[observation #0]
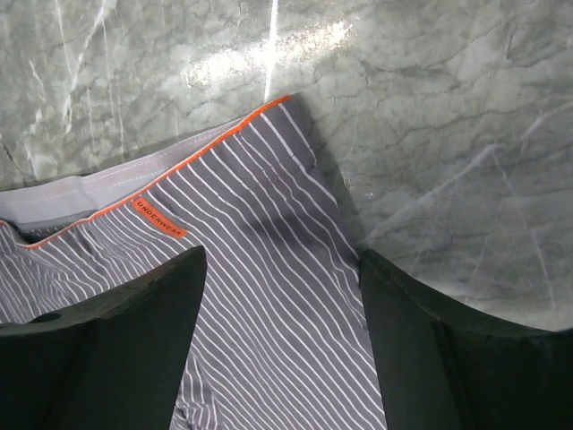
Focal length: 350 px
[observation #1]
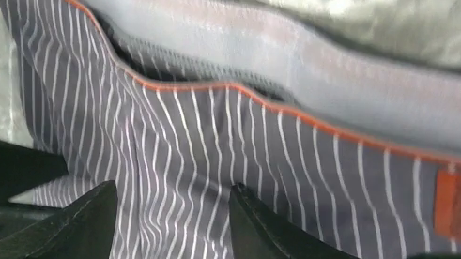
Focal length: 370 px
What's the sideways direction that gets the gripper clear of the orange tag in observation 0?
Right
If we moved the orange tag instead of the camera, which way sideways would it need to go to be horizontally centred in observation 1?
Left
